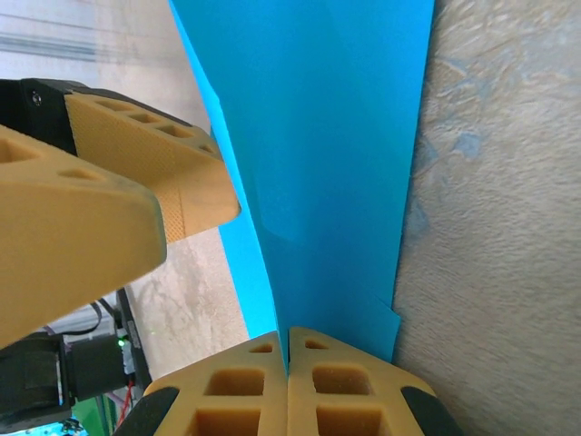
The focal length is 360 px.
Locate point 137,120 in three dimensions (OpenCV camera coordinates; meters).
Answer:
(-0.049, -0.031, 0.115)

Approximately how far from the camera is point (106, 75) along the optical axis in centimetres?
40.8

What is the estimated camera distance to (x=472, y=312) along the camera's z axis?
0.197ft

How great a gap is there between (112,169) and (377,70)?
86 mm

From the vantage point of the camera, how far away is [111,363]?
0.394 meters

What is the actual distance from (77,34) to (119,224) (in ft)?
1.850

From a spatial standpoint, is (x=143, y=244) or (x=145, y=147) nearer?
(x=143, y=244)

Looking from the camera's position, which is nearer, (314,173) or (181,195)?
(314,173)

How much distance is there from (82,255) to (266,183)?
0.040 meters

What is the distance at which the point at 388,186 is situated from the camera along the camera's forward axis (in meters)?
0.070

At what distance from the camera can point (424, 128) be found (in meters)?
0.064

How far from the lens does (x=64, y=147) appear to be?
0.376ft

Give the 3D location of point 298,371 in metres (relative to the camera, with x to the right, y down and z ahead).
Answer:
(0.002, 0.030, 0.069)

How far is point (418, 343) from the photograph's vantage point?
70 mm

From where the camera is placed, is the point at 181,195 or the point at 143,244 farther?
the point at 181,195

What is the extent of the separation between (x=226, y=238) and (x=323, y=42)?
0.273 feet

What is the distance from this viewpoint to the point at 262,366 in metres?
0.072
